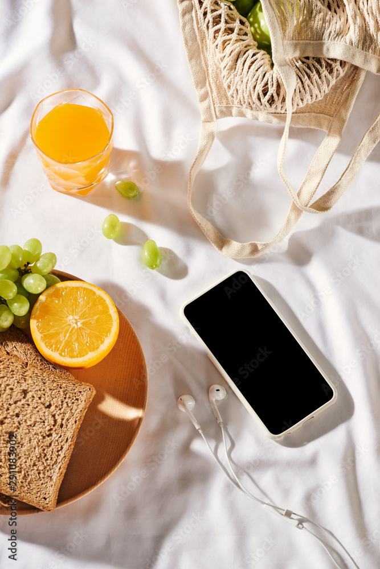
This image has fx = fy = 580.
**How long would the phone case be if I held it up to a ruler?**
~149 millimeters

**I'm curious how long the white smartphone is.**
~149 millimeters

**To pick up the glass of orange juice, how wide is it across?**
~71 millimeters

